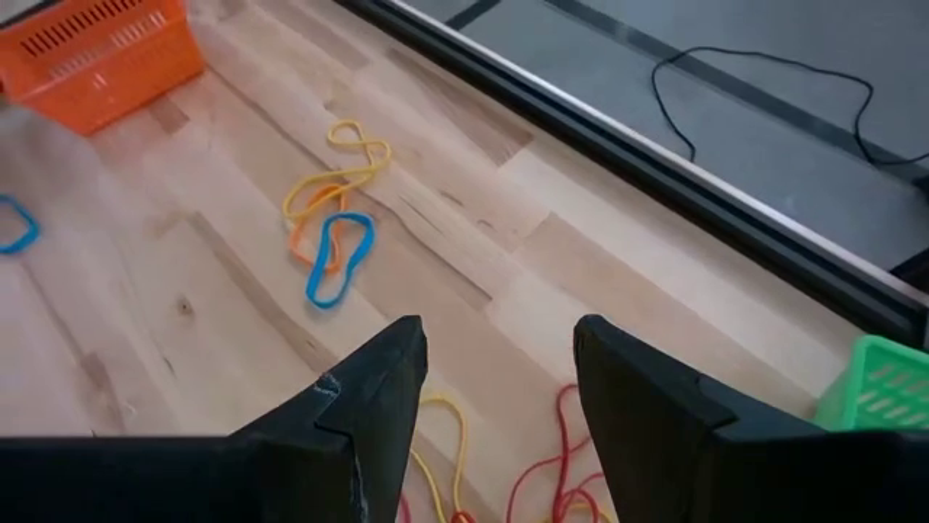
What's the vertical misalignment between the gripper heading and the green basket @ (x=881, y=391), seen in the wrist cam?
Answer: Down: 8.3 centimeters.
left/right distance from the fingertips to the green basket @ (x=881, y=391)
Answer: Right: 19.1 centimeters.
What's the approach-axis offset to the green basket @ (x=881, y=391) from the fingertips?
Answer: 9.3 centimeters.
